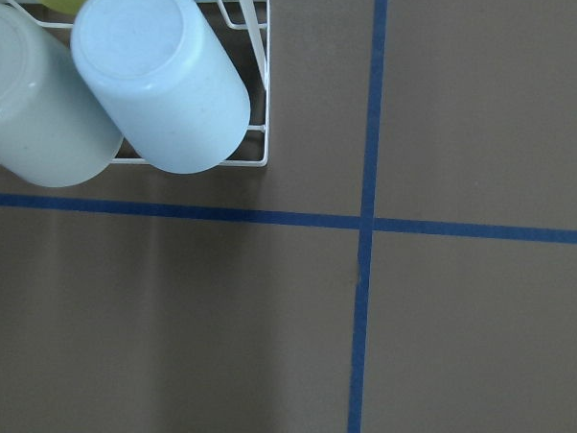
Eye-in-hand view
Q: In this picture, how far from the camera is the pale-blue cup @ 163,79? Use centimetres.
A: 18.2
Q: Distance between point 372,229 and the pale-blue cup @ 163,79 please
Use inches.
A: 7.9
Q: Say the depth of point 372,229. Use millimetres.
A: 332
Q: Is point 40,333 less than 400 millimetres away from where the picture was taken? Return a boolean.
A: True
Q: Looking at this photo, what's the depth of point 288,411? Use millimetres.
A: 329
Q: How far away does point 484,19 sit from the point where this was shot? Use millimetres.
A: 336
